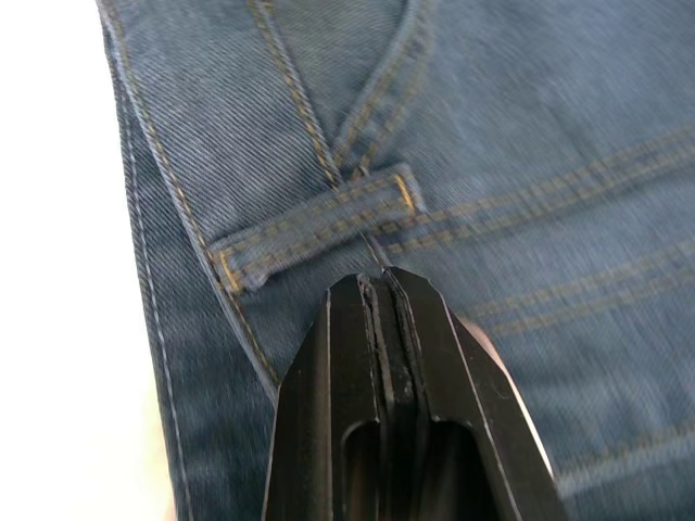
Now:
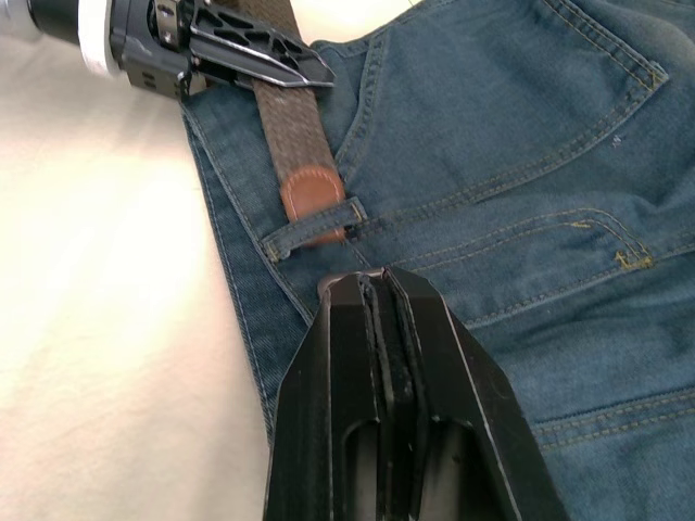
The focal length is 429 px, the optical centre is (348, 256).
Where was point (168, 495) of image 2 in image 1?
out of view
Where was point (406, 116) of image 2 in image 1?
[486, 29]
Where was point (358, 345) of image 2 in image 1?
on the gripper
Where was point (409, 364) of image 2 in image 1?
on the gripper
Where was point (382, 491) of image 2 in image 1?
on the gripper
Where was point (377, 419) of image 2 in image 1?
on the gripper
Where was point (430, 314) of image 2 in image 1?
on the gripper
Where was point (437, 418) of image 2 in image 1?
on the gripper
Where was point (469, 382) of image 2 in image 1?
on the gripper
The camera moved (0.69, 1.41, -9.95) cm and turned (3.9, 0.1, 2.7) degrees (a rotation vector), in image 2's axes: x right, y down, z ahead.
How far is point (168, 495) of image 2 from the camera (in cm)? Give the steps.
In image 1: out of view, so can't triangulate
Estimated depth ≈ 15.0 cm
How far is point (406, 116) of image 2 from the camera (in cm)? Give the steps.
In image 1: (486, 29)
Lens distortion: small
With the camera's turn undone = (486, 29) rotated by (-3.9, -0.1, -2.7) degrees = (471, 59)
Disparity in x = 471 - 406 = 65 px
Pixels from centre = 471 - 348 = 123 px
Depth = (focal length × move right - pixels from centre × move ahead) / disparity = (429 × 0.69 - 123 × (-9.95)) / 65 = (296.01 - (-1223.85)) / 65 = 1519.86 / 65 = 23.4 cm
